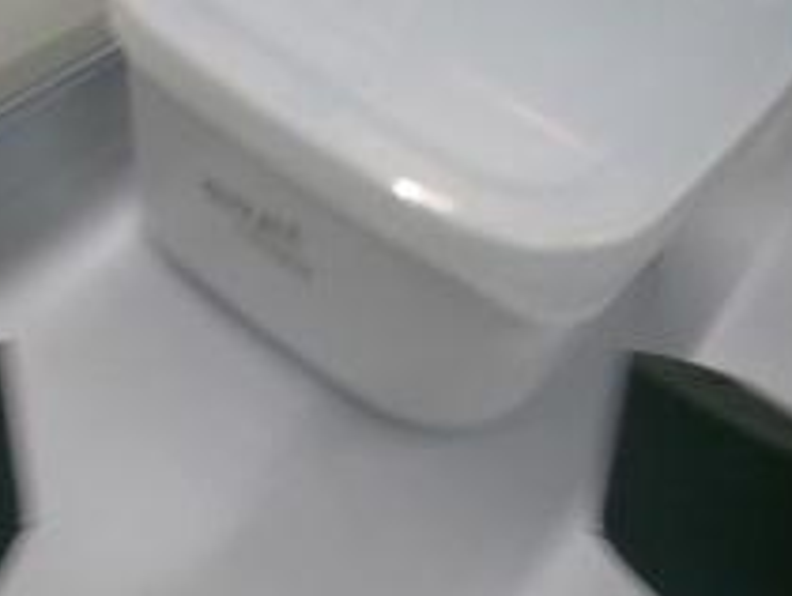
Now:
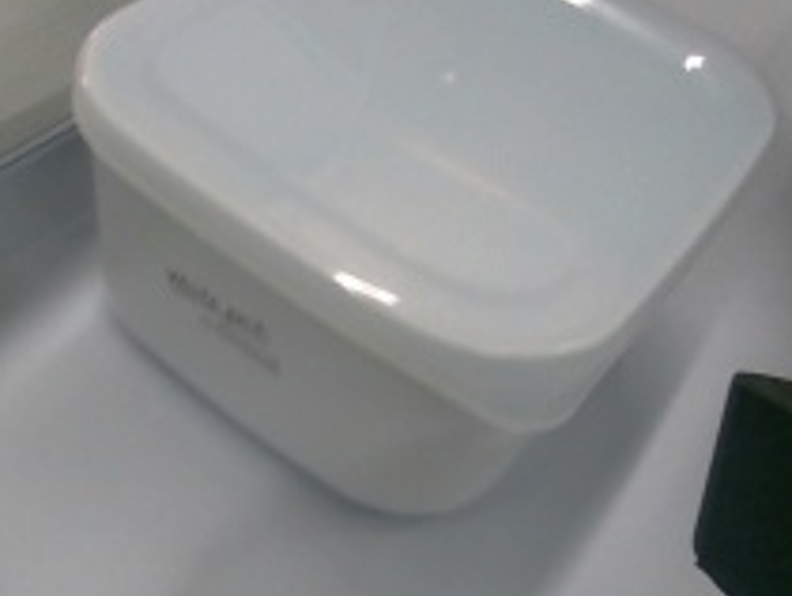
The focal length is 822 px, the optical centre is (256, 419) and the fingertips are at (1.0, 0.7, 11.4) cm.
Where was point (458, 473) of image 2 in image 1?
[493, 379]
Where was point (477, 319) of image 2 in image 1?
[514, 212]
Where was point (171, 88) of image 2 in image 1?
out of view
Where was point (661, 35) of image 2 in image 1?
out of view
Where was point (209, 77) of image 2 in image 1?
out of view
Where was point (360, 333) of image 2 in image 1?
[395, 231]
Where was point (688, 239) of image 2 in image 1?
[731, 140]
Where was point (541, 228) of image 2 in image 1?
[581, 128]
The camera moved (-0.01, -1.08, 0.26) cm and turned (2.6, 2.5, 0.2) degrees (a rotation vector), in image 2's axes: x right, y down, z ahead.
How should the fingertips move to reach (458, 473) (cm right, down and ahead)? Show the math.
Match in image 1: (493, 379)
Lens distortion: small
With the camera's turn undone = (493, 379) rotated by (-2.6, -2.5, -0.2) degrees = (454, 416)
Shift in y = 416 − 473 = -57 px
Pixels from centre = 416 − 419 = -3 px
Depth = (focal length × move down − pixels from centre × move ahead) ÷ shift = (822 × (-1.08) − (-3) × 0.26) ÷ (-57) = (-887.76 − (-0.78)) ÷ (-57) = -886.98 ÷ (-57) = 15.6 cm
Right of the camera = (x − centre x) × depth ÷ focal length = (458 − 256) × 15.6 ÷ 822 = 3.8 cm
Down from the camera = (y − centre y) × depth ÷ focal length = (473 − 419) × 15.6 ÷ 822 = 1.0 cm
Offset = (right, down, depth) − fingertips = (3.8, 1.0, 15.6) − (1.0, 0.7, 11.4) = (2.8, 0.3, 4.2) cm
Between the fingers? no
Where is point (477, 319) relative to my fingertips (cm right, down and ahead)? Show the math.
Match in image 1: (514, 212)
Lens distortion: small
With the camera's turn undone = (514, 212) rotated by (-2.6, -2.5, -0.2) degrees = (472, 253)
Shift in y = 253 − 319 = -66 px
Pixels from centre = 253 − 419 = -166 px
Depth = (focal length × move down − pixels from centre × move ahead) ÷ shift = (822 × (-1.08) − (-166) × 0.26) ÷ (-66) = (-887.76 − (-43.16)) ÷ (-66) = -844.6 ÷ (-66) = 12.8 cm
Right of the camera = (x − centre x) × depth ÷ focal length = (477 − 256) × 12.8 ÷ 822 = 3.4 cm
Down from the camera = (y − centre y) × depth ÷ focal length = (319 − 419) × 12.8 ÷ 822 = -1.6 cm
Offset = (right, down, depth) − fingertips = (3.4, -1.6, 12.8) − (1.0, 0.7, 11.4) = (2.4, -2.3, 1.4) cm
Between the fingers? no
